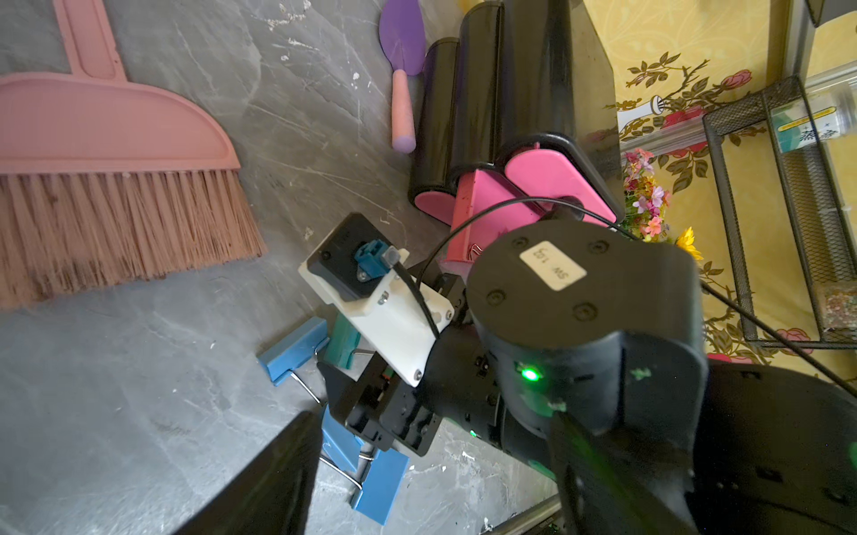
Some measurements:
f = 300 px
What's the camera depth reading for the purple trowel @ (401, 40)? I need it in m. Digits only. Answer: 0.365
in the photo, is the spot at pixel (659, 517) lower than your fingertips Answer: yes
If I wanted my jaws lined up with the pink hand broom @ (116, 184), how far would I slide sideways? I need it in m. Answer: left by 0.184
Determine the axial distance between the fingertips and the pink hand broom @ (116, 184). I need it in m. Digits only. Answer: 0.112
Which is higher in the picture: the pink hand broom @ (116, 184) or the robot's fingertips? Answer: the pink hand broom @ (116, 184)
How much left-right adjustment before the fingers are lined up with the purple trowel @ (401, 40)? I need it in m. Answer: left by 0.035
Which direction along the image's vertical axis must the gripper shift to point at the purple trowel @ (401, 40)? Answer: up
